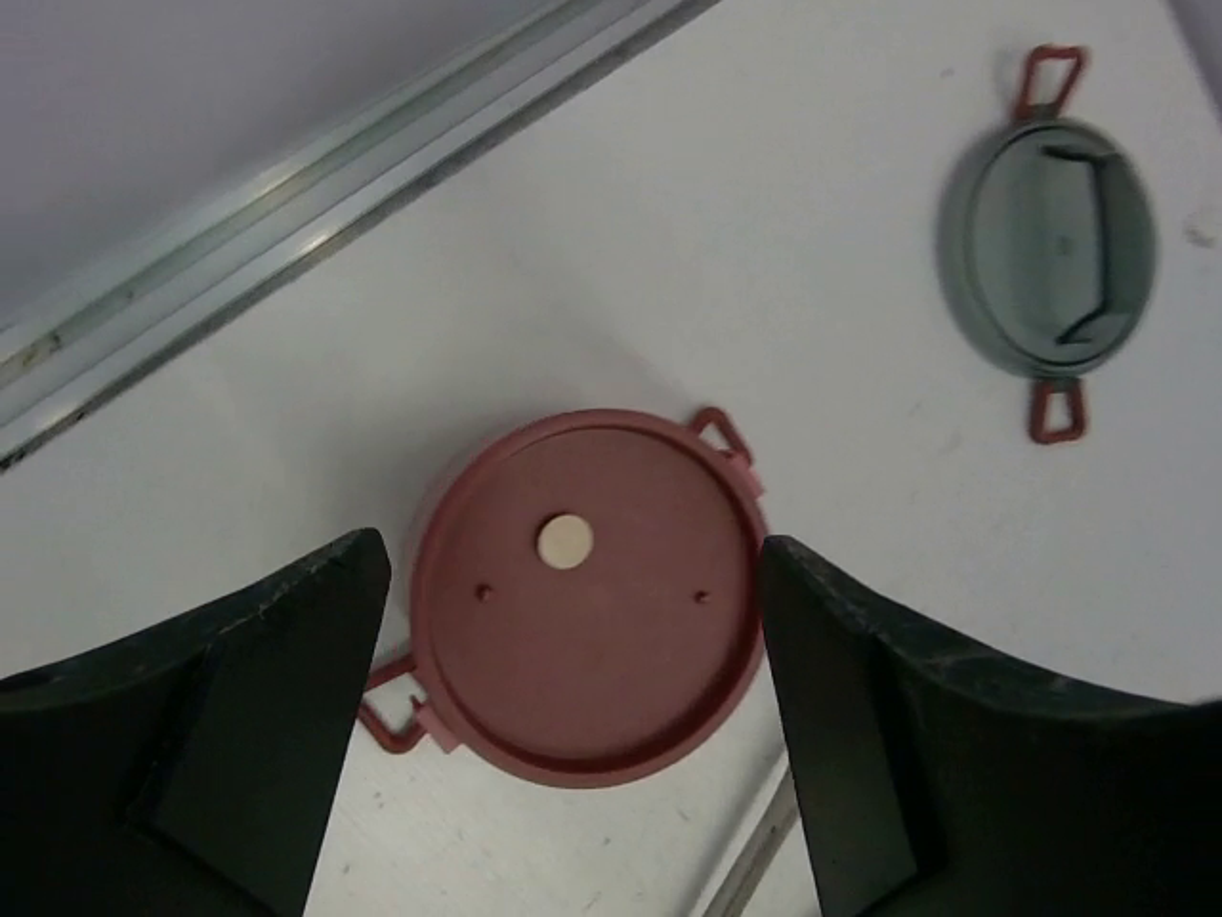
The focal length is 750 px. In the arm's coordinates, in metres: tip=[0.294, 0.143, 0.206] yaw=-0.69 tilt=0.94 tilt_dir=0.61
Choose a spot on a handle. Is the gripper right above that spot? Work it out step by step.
Handle: pixel (1028, 109)
Where the gripper would land: (467, 514)
Error right in the picture ~ 0.311 m
Error up in the picture ~ 0.212 m
Picture right, in the arm's axes = (cos(yaw), sin(yaw)) = (cos(-0.69), sin(-0.69)) = (0.771, -0.637)
Picture up, in the arm's axes = (-sin(yaw), cos(yaw)) = (0.637, 0.771)
Move = error right * picture right + error up * picture up = 0.311 * (0.771, -0.637) + 0.212 * (0.637, 0.771) = (0.375, -0.035) m
Goal = tip + move = (0.294, 0.143) + (0.375, -0.035) = (0.669, 0.108) m
Distance to move = sqrt(0.375**2 + (-0.035)**2) = 0.377 m
Lined up (within 0.02 m)? 0.377 >= 0.02, so no
